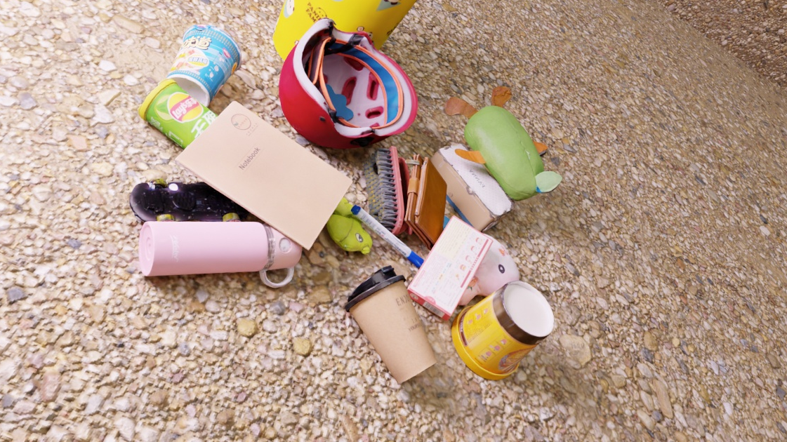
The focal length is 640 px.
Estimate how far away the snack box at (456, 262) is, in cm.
100.0
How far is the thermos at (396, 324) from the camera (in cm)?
86.9
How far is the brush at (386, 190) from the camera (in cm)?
104.4
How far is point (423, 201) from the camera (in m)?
1.031
